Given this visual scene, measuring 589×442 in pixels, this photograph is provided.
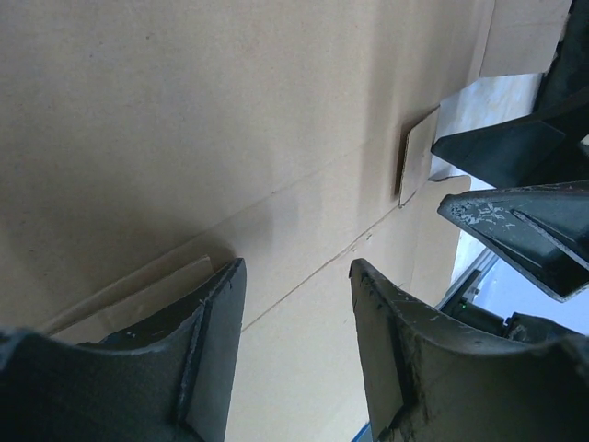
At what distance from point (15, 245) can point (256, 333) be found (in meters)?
0.12

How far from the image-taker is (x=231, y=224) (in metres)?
0.14

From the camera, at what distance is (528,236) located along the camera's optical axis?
0.19 metres

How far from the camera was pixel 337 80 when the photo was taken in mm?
160

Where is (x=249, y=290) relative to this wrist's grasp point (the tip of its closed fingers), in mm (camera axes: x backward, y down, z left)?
(-16, 12, 24)

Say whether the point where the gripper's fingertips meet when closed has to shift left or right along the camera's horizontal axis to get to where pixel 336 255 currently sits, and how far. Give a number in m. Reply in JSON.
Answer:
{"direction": "right", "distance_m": 0.021}

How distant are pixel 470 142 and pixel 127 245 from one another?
0.23 metres

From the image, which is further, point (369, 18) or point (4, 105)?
point (369, 18)

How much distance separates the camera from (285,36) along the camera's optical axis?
131 mm

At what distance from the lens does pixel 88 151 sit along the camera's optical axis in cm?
9.5

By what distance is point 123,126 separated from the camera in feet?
0.33

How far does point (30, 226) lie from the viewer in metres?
0.09

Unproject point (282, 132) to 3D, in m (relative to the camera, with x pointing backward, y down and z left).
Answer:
(-0.146, -0.036, 0.007)

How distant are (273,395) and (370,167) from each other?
0.15 meters

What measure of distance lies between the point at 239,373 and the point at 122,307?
8.6 cm

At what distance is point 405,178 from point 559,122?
0.10 m

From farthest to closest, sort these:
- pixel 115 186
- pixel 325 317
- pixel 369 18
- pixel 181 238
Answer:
pixel 325 317
pixel 369 18
pixel 181 238
pixel 115 186

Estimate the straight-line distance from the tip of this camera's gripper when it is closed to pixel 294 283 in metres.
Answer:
0.04

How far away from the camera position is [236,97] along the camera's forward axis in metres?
0.12

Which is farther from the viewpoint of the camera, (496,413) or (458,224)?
(458,224)

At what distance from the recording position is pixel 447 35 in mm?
223

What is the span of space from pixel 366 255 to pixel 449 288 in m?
0.29

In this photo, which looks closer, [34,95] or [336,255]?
[34,95]

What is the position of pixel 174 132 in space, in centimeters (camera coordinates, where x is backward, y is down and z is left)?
(-11.1, -2.8, 3.9)

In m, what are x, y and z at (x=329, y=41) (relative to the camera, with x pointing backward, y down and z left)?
(-0.148, -0.074, -0.012)

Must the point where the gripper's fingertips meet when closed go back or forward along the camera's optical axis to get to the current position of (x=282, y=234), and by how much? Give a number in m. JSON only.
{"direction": "forward", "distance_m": 0.020}

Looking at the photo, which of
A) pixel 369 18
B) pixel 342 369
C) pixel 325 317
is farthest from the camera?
pixel 342 369
